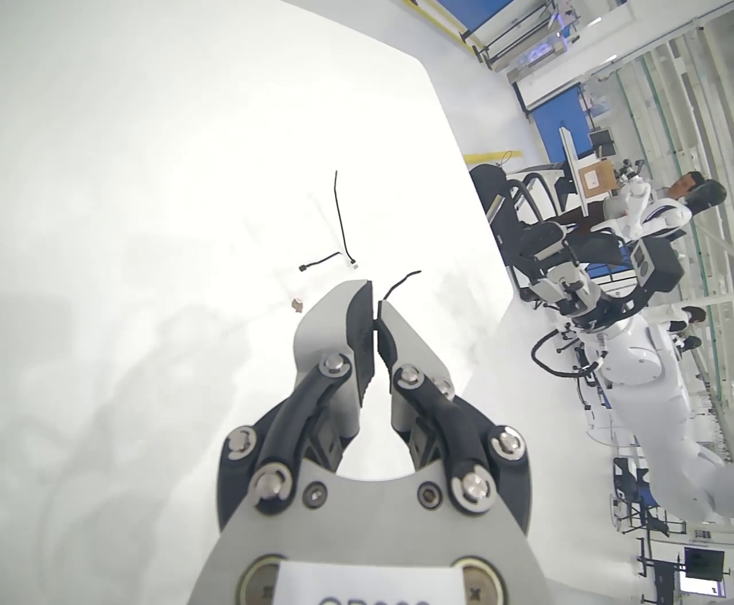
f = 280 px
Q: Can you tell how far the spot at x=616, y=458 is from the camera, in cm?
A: 407.8
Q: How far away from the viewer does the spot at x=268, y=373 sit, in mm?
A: 223
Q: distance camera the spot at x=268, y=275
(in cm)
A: 24.1
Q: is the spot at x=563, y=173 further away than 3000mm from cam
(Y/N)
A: N
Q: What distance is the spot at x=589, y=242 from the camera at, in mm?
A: 1191
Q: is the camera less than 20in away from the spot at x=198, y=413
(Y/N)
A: Y
